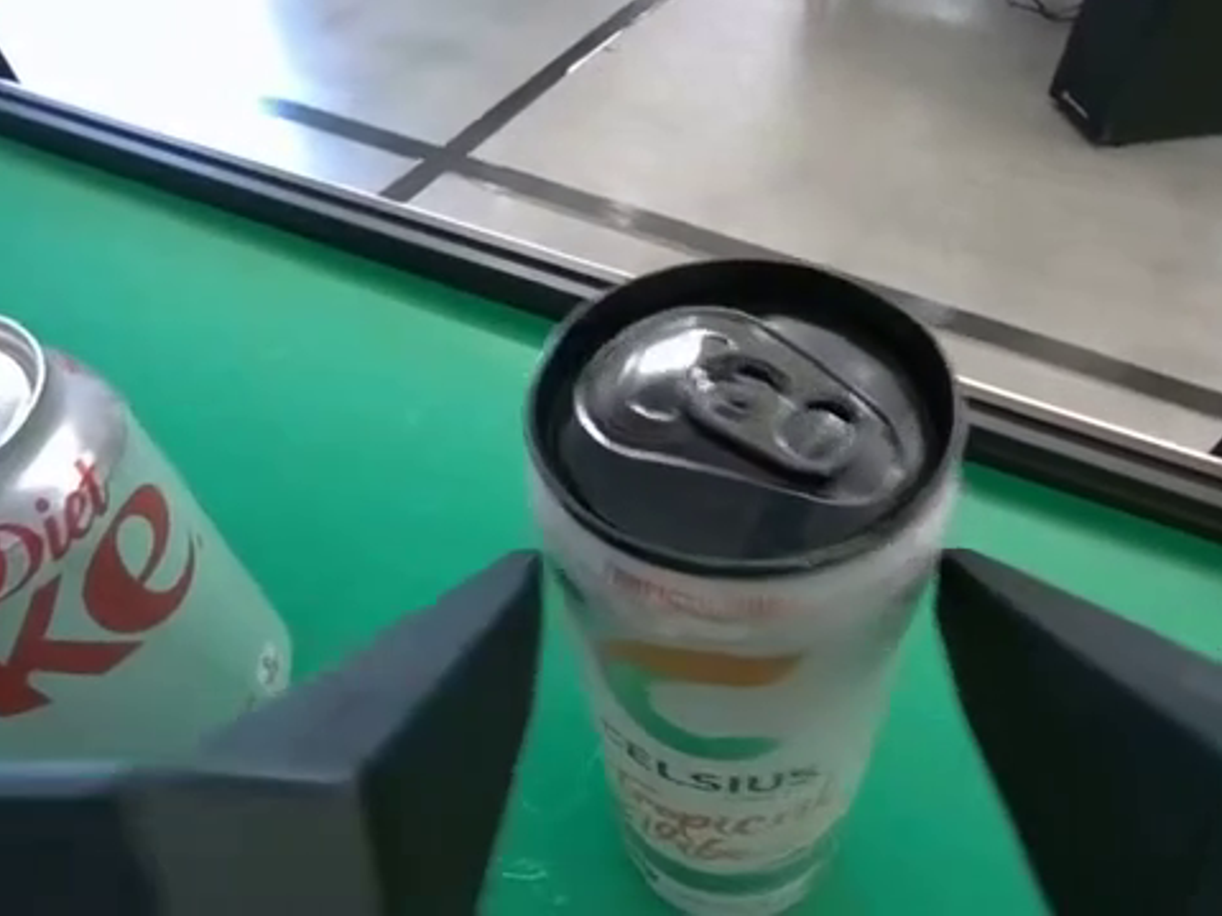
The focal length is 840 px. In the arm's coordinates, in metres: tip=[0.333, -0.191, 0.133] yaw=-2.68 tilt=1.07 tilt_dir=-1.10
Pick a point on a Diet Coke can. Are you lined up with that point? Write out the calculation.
Diet Coke can: pixel (24, 560)
Going straight down, the gripper lands at: (764, 601)
Error right in the image ≈ -0.130 m
Error up in the image ≈ 0.027 m
Image right, in the arm's axes = (cos(yaw), sin(yaw)) = (cos(-2.68), sin(-2.68)) = (-0.895, -0.445)
Image up, in the arm's axes = (-sin(yaw), cos(yaw)) = (0.445, -0.895)
Move = error right * image right + error up * image up = -0.130 * (-0.895, -0.445) + 0.027 * (0.445, -0.895) = (0.128, 0.034) m
New position = tip + move = (0.333, -0.191) + (0.128, 0.034) = (0.461, -0.157) m
Length of the move = sqrt(0.128^2 + 0.034^2) = 0.132 m
Lined up (within 0.02 m)? 0.132 >= 0.02, so no
